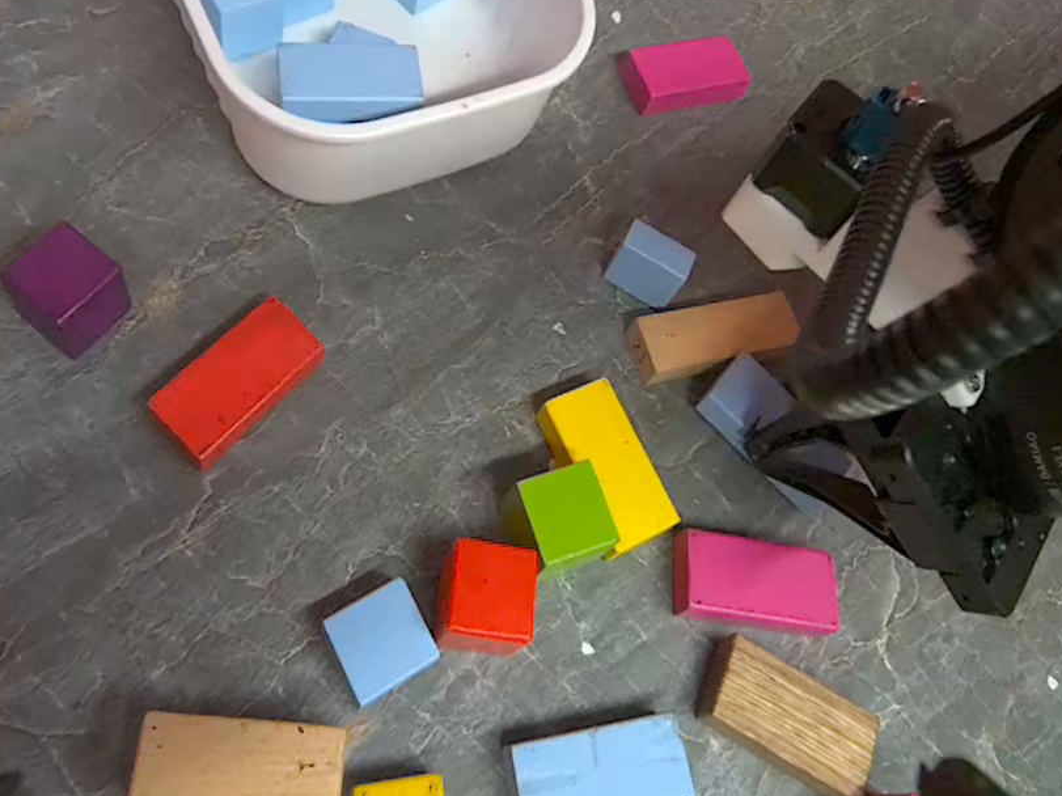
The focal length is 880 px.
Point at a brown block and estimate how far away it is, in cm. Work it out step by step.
Pixel: (225, 778)
Opposite edges: (134, 771), (342, 790)
Size in the image = √((342 - 134)² + (790 - 771)²) = 209 px
Actual size ≈ 5.9 cm
Distance from the camera = focal length · actual size / size in the image = 880 · 5.9 / 209 = 24.8 cm
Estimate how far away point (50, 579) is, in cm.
29.6
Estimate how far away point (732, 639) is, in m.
0.324
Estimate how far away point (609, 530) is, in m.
0.313
